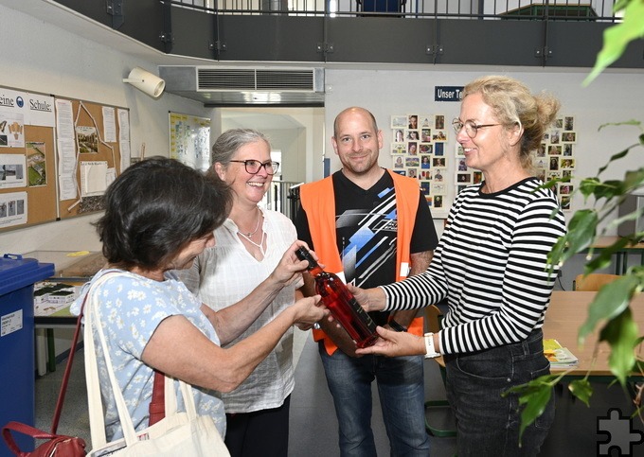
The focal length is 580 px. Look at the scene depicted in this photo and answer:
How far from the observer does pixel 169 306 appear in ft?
4.28

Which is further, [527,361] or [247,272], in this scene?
[247,272]

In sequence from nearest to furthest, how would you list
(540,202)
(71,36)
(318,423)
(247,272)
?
(540,202) < (247,272) < (318,423) < (71,36)

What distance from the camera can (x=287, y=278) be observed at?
1.87 meters

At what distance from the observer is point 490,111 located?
5.48ft

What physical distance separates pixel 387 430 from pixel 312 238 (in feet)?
2.77

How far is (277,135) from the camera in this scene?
52.9 feet

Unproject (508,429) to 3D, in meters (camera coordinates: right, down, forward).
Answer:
(0.52, 0.57, 1.64)

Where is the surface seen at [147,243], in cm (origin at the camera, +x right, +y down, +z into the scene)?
(-40, 3, 134)

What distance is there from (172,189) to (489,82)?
0.96 metres

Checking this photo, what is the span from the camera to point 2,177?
3.93 metres

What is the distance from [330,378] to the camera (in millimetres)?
2322

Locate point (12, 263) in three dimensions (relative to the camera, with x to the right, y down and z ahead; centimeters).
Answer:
(-141, 16, 265)

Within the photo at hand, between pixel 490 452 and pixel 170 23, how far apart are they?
5327mm

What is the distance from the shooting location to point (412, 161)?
23.0ft

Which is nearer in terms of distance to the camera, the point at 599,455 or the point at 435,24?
the point at 599,455

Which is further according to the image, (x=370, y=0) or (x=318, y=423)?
(x=370, y=0)

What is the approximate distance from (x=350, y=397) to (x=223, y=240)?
0.81 meters

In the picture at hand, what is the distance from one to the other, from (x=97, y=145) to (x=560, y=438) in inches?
173

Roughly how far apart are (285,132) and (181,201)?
14823 millimetres

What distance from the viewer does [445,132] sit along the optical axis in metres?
6.95

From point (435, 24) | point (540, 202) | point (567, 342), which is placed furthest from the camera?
point (435, 24)

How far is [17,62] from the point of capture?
4.16m
